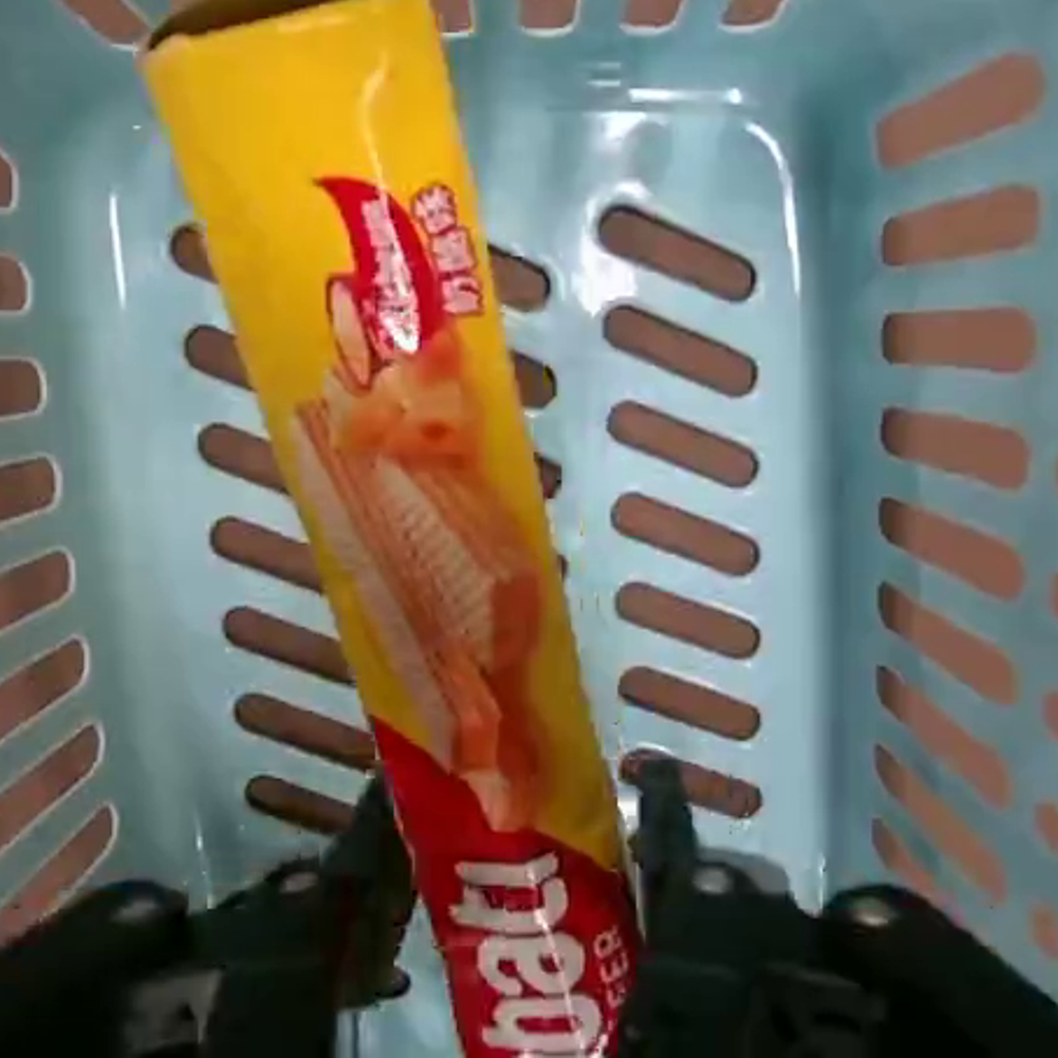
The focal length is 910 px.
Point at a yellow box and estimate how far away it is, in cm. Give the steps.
Location: (404, 453)
Opposite edges: (311, 547), (539, 475)
Span in pixels = sqrt((539 - 311)^2 + (547 - 475)^2) = 239 px
Actual span ≈ 2.8 cm
Depth = focal length * actual span / span in pixels = 910 * 2.8 / 239 = 10.7 cm
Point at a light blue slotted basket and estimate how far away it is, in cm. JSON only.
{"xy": [814, 544], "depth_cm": 21.9}
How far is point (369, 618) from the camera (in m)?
0.10
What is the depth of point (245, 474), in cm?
20.7
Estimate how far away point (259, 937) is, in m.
0.10
